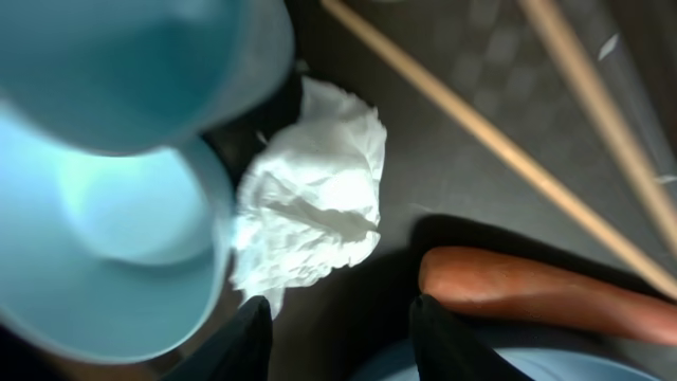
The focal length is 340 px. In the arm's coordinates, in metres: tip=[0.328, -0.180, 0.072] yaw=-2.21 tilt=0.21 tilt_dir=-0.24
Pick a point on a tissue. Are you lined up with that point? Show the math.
Tissue: at (307, 220)
Going straight down, the gripper lands at: (353, 218)
Error right in the picture ~ -0.015 m
Error up in the picture ~ 0.015 m
Picture right, in the arm's axes = (cos(yaw), sin(yaw)) = (cos(-2.21), sin(-2.21)) = (-0.597, -0.803)
Picture up, in the arm's axes = (-sin(yaw), cos(yaw)) = (0.803, -0.597)
Move = error right * picture right + error up * picture up = -0.015 * (-0.597, -0.803) + 0.015 * (0.803, -0.597) = (0.021, 0.003) m
New position = tip + move = (0.328, -0.180) + (0.021, 0.003) = (0.349, -0.177) m
Distance to move = sqrt(0.021**2 + 0.003**2) = 0.021 m
Lined up (within 0.02 m)? 0.021 >= 0.02, so no
